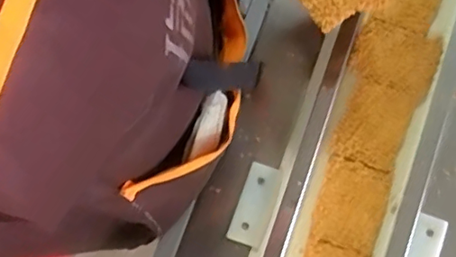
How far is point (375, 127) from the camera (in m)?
0.585
